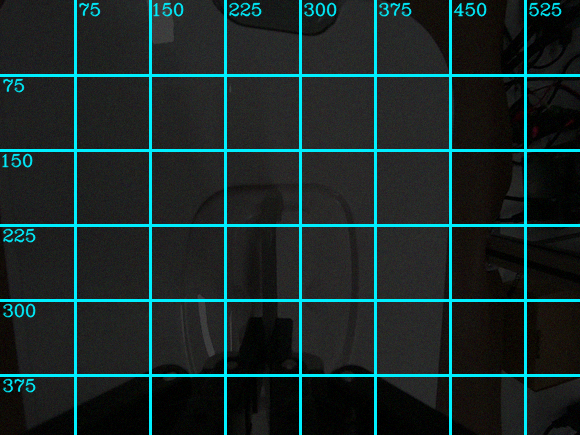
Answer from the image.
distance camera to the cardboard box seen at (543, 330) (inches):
21.6
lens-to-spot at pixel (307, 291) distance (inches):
8.4
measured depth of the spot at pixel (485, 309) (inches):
22.4
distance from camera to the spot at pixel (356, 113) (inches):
8.0
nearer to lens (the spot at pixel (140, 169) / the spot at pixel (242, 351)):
spot at pixel (242, 351)
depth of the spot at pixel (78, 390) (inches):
7.1
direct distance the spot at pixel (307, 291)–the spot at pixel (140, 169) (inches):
4.6
